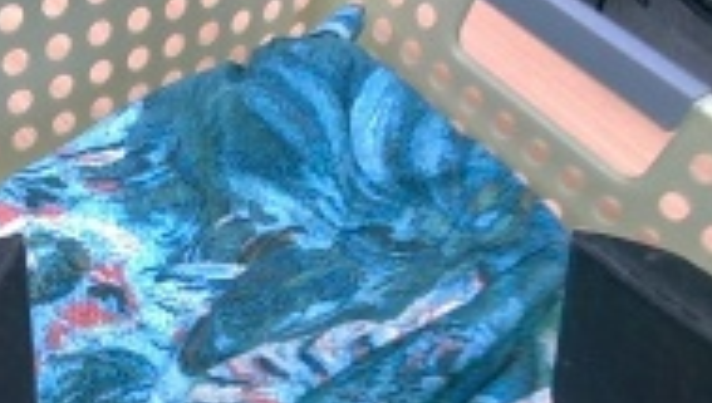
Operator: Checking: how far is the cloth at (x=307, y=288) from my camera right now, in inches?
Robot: Approx. 8.9in.
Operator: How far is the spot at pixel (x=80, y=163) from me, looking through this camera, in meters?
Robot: Approx. 0.247m.
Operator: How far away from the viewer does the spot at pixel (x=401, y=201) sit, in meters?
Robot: Approx. 0.232m.
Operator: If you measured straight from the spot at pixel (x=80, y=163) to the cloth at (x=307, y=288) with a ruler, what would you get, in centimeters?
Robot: Approx. 8.3cm.
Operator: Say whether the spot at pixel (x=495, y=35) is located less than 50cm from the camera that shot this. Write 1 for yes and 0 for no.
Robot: 1
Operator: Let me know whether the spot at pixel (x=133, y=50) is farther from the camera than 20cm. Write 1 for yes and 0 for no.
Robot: 1
